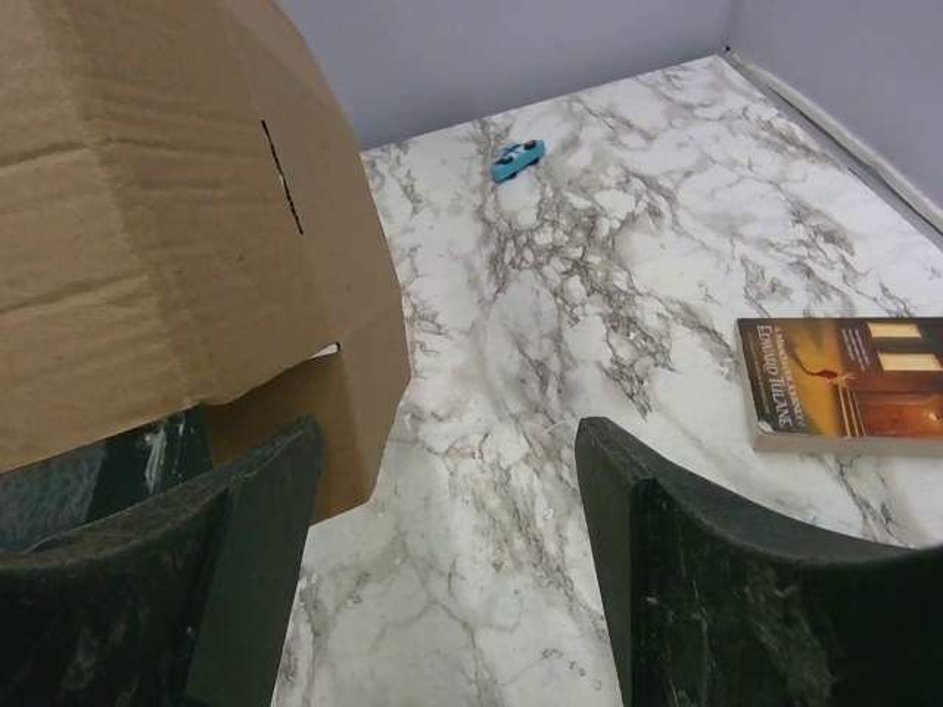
**Is the statement 'the book is to the left of the gripper, as the camera sees it' false or true?
A: false
B: true**
A

**Which side should I shove the book from, right or left, so it slides out of the frame across the more distant side edge?
A: right
B: left**
A

